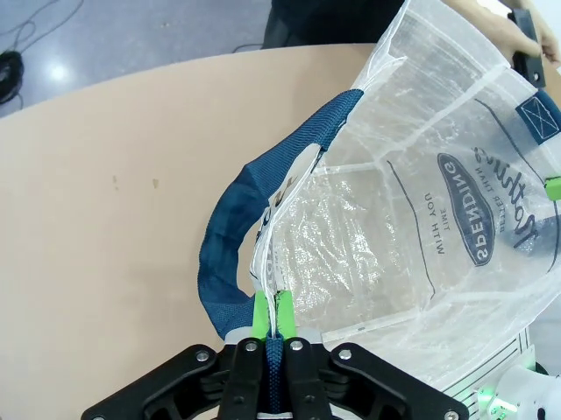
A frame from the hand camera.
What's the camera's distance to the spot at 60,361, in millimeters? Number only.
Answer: 298
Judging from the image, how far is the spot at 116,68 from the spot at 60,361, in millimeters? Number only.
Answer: 1494
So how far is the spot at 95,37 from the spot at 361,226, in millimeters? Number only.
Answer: 1767
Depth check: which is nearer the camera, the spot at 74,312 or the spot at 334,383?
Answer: spot at 334,383
